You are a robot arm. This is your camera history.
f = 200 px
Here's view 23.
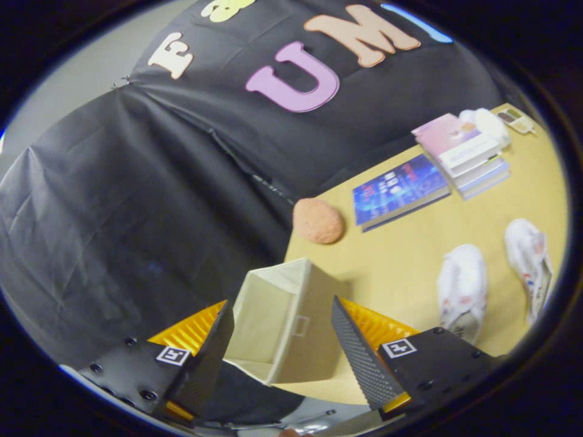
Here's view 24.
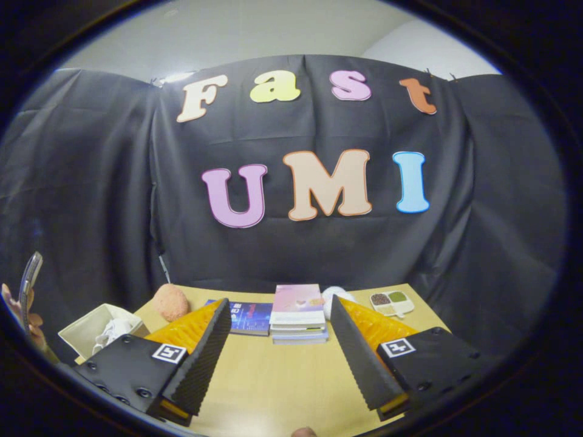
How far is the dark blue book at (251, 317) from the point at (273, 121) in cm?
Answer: ~90.4 cm
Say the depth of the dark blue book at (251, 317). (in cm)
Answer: ~57.8 cm
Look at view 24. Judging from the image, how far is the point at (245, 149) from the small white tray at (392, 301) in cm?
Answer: ~94.9 cm
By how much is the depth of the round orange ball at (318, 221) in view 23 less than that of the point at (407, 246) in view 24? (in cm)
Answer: 27.9 cm
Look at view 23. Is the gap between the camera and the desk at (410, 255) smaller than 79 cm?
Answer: yes
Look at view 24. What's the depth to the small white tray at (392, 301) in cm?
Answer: ~63.2 cm
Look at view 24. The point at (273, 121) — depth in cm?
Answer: ~79.0 cm
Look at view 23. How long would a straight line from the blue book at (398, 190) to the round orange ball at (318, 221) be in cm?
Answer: ~24.6 cm
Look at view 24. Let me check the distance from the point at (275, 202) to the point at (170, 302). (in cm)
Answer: ~63.2 cm
